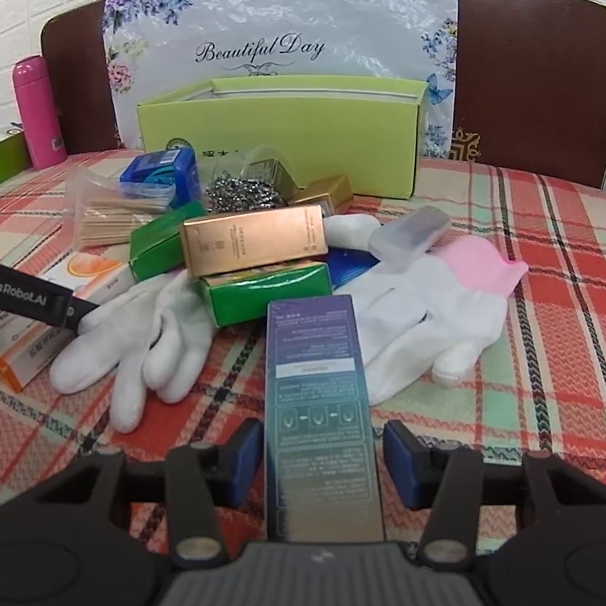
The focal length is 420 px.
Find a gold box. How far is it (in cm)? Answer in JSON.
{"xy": [223, 243], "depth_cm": 22.9}
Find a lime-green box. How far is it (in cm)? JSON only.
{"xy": [359, 127], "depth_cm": 32.2}
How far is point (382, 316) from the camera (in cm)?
20.8
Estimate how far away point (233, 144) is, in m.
0.36
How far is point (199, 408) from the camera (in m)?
0.19
